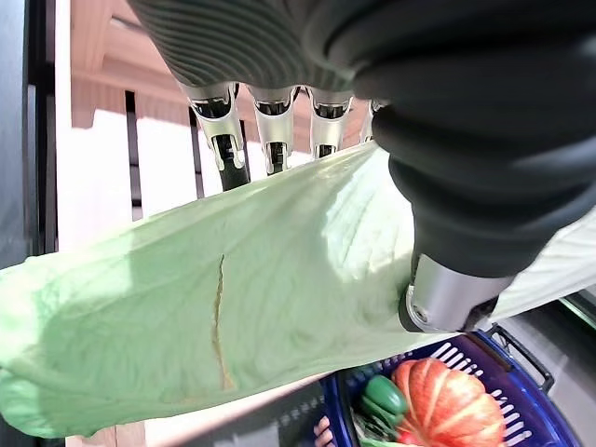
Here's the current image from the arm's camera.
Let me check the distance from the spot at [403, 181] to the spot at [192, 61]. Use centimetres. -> 6.7 centimetres.
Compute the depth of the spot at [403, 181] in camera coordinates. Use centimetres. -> 6.4 centimetres.
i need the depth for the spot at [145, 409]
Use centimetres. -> 10.3 centimetres.
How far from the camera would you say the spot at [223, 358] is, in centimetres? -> 10.4 centimetres.
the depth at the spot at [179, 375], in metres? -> 0.102 metres.
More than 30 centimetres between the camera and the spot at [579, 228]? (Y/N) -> N.
